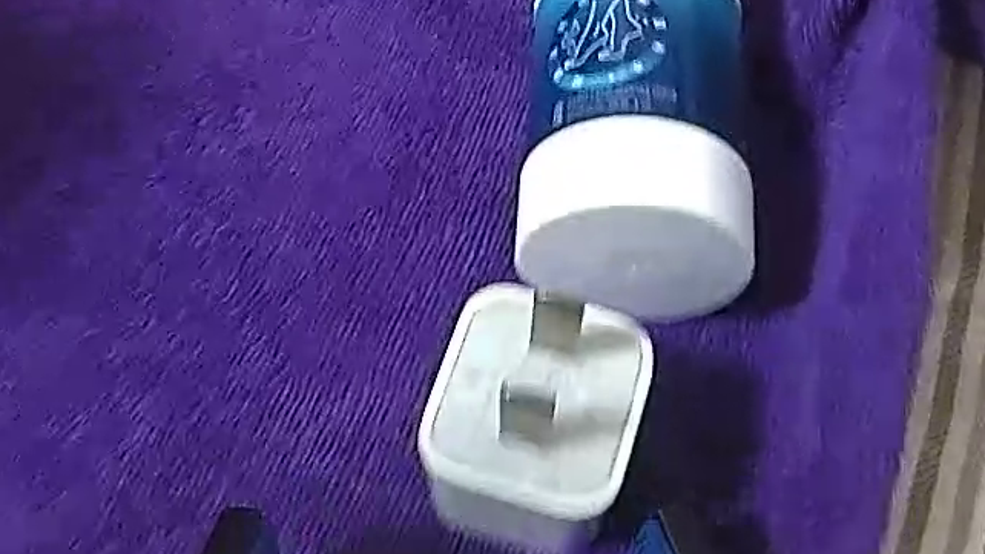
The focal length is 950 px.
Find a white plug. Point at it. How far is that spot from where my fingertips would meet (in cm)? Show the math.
Where the fingertips would meet: at (465, 552), depth ≈ 12.9 cm
White plug: at (543, 387), depth ≈ 11.8 cm
Forward = object depth − fingertip depth = 11.8 − 12.9 = -1.1 cm
Right of the fingertips ≈ 1.0 cm
Down from the fingertips ≈ -2.4 cm
Distance = √(forward² + right² + down²) = √((-1.1)² + 1.0² + (-2.4)²) = 2.8 cm
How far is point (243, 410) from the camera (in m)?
0.150
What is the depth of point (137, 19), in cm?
19.1
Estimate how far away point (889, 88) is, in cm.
13.9
